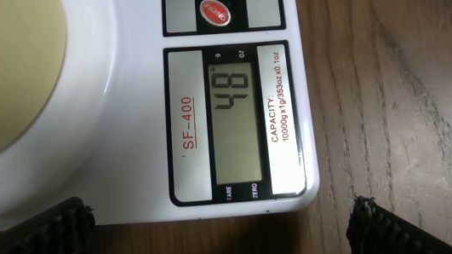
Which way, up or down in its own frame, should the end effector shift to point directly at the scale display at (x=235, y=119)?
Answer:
up
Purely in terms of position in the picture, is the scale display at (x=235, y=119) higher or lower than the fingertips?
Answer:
higher
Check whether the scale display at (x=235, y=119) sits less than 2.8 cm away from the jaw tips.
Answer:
nope
